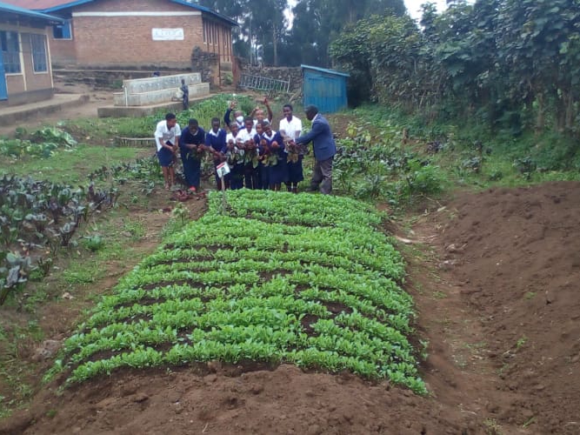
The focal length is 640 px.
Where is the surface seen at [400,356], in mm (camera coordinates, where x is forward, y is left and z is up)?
(5495, -953, -1197)

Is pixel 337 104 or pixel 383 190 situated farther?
pixel 337 104

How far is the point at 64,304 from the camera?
7299mm

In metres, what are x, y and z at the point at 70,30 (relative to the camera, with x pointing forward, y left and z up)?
(37.10, 12.76, 10.91)

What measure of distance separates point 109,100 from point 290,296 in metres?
26.0

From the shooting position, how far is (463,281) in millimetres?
8194

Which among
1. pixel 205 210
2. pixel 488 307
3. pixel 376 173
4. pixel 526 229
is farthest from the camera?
pixel 376 173

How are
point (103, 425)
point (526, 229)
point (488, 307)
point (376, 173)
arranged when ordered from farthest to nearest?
1. point (376, 173)
2. point (526, 229)
3. point (488, 307)
4. point (103, 425)

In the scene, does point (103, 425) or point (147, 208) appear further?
point (147, 208)

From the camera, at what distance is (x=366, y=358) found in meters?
5.25

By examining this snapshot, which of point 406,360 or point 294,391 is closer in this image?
point 294,391

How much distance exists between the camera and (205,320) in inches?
223

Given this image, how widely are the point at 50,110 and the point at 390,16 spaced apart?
1590cm

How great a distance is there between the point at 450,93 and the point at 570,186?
8.86 metres

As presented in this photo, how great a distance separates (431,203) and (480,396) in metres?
6.82

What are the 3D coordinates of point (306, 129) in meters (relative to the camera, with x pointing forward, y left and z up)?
(21.36, -0.55, 2.96)

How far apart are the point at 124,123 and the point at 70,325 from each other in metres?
15.4

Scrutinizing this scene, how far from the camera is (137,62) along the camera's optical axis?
3644cm

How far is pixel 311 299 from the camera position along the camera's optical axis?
6363mm

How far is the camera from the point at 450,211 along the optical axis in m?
11.1

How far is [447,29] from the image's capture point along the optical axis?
56.6 feet

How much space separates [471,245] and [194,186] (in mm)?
5943

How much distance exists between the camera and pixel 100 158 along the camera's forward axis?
16.7 m
